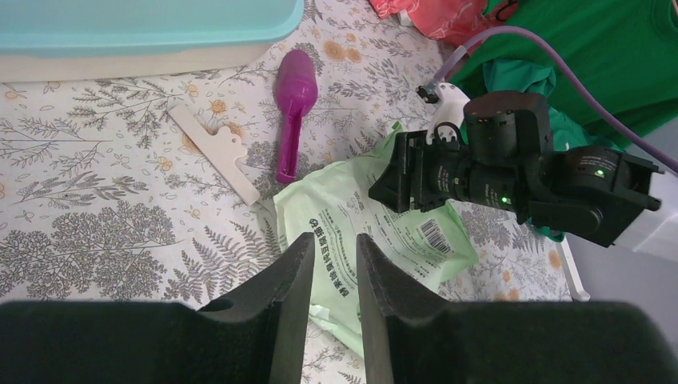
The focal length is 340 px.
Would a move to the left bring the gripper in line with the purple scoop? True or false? true
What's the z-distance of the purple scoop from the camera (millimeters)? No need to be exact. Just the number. 474
